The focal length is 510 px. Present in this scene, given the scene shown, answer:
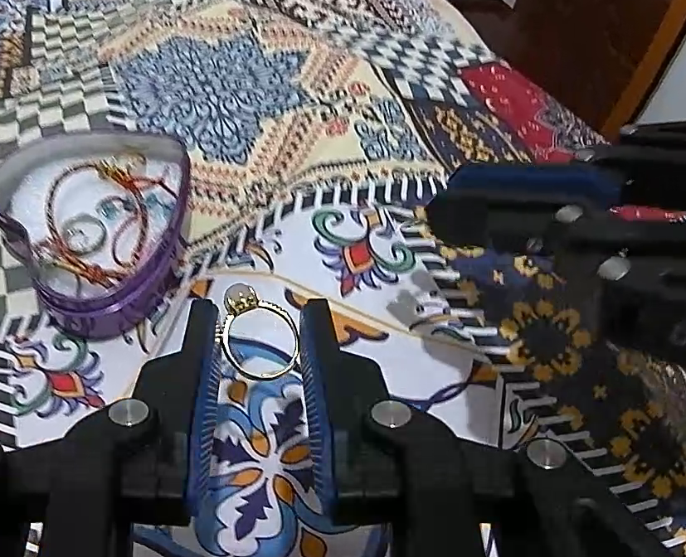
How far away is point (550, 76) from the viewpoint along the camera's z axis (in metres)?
1.899

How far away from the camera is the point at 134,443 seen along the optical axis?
0.075 meters

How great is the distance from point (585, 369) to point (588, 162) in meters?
0.090

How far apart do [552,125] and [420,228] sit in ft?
0.679

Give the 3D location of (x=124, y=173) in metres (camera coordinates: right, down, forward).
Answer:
(-0.105, -0.049, 0.226)

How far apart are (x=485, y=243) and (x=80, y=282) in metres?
0.153

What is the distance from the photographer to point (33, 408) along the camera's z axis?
0.573 feet

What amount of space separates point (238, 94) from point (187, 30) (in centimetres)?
9.8

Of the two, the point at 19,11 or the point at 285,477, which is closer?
the point at 285,477

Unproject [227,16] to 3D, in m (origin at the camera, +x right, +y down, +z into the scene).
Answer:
(-0.085, -0.200, 0.348)

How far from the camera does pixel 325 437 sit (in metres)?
0.083

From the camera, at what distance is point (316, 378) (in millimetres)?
98

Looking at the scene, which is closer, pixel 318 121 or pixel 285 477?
pixel 285 477

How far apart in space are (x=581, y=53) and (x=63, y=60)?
1.960 meters

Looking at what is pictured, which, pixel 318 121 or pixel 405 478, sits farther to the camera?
pixel 318 121

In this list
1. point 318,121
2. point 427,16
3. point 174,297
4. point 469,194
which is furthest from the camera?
point 427,16

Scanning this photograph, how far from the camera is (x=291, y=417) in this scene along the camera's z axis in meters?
0.169

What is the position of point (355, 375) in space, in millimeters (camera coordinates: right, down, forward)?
(3, 19, 99)

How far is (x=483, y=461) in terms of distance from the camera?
0.077 meters

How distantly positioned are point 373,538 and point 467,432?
0.054m

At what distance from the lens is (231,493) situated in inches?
6.06

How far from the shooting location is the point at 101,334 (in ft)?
0.667

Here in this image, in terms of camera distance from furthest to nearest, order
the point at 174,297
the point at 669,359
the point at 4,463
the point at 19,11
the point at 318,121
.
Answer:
the point at 19,11, the point at 318,121, the point at 174,297, the point at 669,359, the point at 4,463
